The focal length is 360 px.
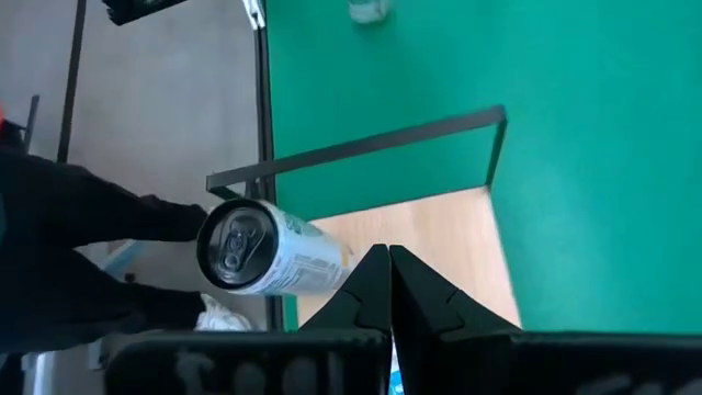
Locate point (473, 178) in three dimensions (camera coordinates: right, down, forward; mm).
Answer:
(127, -23, 376)

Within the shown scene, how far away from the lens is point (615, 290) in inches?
12.29

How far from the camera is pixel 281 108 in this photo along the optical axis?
464 millimetres

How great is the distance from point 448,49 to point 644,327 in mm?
345

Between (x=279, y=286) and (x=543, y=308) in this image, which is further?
(x=543, y=308)

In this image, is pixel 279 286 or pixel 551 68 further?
pixel 551 68

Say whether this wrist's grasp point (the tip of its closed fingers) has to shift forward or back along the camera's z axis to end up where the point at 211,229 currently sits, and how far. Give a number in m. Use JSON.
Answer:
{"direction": "forward", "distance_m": 0.100}

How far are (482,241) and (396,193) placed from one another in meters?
0.111

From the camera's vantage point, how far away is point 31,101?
1976mm

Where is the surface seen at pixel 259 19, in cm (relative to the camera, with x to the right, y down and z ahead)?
(-13.8, -26.4, 51.5)

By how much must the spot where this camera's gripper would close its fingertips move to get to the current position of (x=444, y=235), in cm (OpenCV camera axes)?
(7.3, 1.4, 21.5)

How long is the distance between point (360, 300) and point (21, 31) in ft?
10.555

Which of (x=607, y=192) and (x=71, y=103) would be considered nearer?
(x=607, y=192)

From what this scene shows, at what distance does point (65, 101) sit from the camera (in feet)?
6.249

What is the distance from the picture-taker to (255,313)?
1275 millimetres

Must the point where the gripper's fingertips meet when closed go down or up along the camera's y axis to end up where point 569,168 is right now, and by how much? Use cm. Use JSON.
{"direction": "up", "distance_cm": 5.0}

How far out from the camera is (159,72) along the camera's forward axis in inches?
69.61

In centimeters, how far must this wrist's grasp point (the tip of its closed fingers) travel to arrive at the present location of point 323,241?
15.0

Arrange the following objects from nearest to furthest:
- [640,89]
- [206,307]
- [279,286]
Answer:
[279,286] → [640,89] → [206,307]

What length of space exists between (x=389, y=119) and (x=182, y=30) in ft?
6.085

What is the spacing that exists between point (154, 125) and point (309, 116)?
1.531 metres

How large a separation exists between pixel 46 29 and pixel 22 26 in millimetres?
241

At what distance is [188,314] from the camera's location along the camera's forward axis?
1166mm

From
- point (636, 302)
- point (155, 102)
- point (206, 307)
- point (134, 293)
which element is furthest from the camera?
point (155, 102)

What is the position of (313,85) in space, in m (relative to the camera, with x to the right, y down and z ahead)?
(-0.053, -0.150, 0.463)

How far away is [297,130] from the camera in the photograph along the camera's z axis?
0.448m

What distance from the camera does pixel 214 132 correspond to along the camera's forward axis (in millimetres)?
1555
